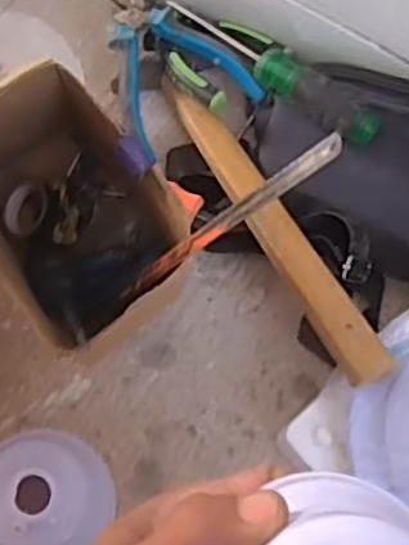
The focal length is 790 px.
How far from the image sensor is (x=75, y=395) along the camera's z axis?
582mm

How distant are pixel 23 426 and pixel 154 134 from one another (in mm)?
258

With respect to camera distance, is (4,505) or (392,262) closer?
(4,505)

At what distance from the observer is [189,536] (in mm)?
257

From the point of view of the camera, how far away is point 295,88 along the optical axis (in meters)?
0.61

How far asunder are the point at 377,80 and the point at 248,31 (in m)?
0.12

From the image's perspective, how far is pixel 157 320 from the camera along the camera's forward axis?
24.00 inches

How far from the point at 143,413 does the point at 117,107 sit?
9.97 inches

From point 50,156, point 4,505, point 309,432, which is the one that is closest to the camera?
point 4,505

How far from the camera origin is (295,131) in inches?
24.32

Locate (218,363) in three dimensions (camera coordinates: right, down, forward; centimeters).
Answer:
(0.9, 6.7, 60.7)

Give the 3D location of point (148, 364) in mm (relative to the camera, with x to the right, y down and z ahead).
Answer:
(-43, 68, 599)

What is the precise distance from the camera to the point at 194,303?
61.8 centimetres

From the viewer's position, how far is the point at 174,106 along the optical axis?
0.65 meters

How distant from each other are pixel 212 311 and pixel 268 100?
0.577 ft

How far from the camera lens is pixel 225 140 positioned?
0.62 meters

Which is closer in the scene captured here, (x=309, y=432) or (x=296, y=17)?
(x=309, y=432)

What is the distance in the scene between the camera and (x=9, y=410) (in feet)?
1.88

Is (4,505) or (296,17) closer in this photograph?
(4,505)

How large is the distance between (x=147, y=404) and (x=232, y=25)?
32.3 cm

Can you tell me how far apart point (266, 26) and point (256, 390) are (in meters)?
0.29

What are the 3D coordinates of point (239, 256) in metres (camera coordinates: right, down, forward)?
(0.027, -0.014, 0.636)

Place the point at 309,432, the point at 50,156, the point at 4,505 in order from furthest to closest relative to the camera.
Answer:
the point at 50,156, the point at 309,432, the point at 4,505
